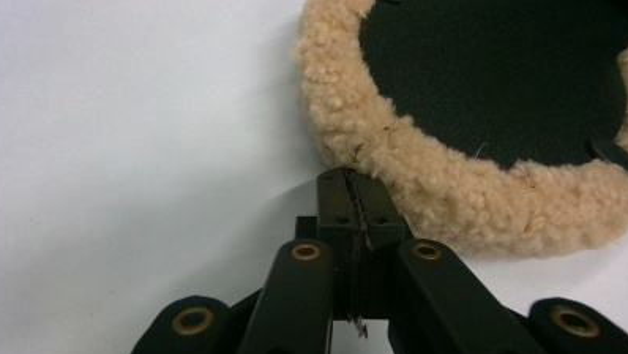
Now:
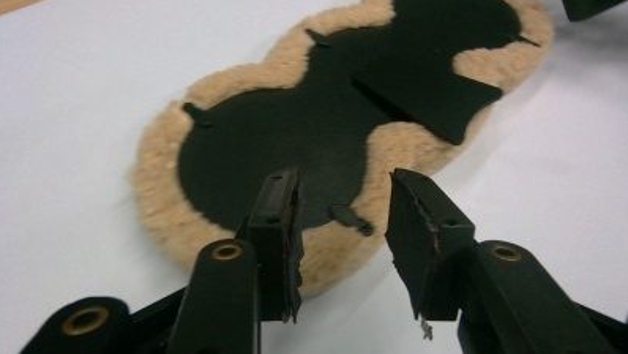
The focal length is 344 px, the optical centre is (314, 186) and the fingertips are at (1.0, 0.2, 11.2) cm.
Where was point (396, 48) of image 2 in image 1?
out of view
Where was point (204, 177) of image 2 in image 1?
[398, 71]
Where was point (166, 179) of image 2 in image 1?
[355, 62]
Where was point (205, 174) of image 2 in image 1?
[399, 69]
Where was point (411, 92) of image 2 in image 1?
out of view
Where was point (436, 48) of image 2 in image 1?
out of view
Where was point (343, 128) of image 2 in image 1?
[578, 39]
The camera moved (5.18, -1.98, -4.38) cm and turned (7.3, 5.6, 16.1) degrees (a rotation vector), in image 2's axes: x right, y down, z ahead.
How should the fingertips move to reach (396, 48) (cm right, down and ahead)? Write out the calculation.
Same point in image 1: out of view, so can't triangulate
Estimated depth ~ 21.1 cm
Right of the camera ~ 5.1 cm
Down from the camera ~ -8.6 cm
Offset = (right, down, depth) - fingertips = (5.1, -8.6, 21.1) - (1.0, 0.2, 11.2) = (4.1, -8.8, 9.9) cm
Is that point where the fingertips would close? no
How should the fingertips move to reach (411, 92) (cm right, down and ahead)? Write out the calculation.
Same point in image 1: out of view, so can't triangulate
Estimated depth ~ 18.3 cm
Right of the camera = (x - centre x) * depth / focal length = (411 - 314) * 18.3 / 344 = 5.2 cm
Down from the camera = (y - centre y) * depth / focal length = (92 - 186) * 18.3 / 344 = -5.0 cm
Offset = (right, down, depth) - fingertips = (5.2, -5.0, 18.3) - (1.0, 0.2, 11.2) = (4.2, -5.2, 7.1) cm
Is that point where the fingertips would close? no
